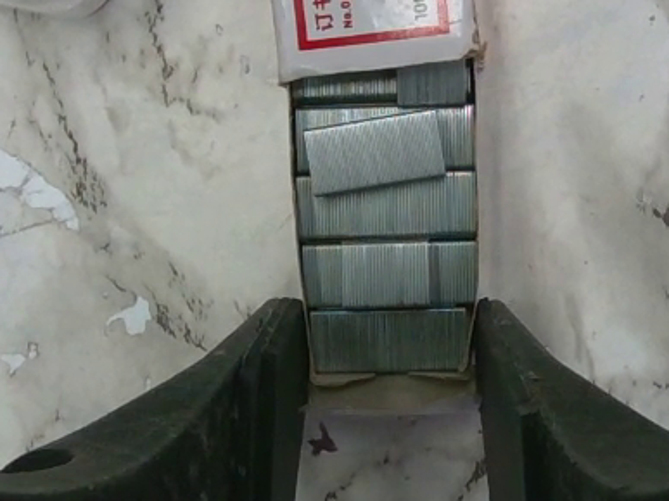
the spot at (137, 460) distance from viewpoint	7.3cm.
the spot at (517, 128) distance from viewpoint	14.6cm.
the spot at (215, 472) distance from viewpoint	8.6cm.
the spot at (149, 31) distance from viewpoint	15.3cm.
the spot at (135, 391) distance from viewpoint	16.3cm.
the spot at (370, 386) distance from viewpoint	14.5cm.
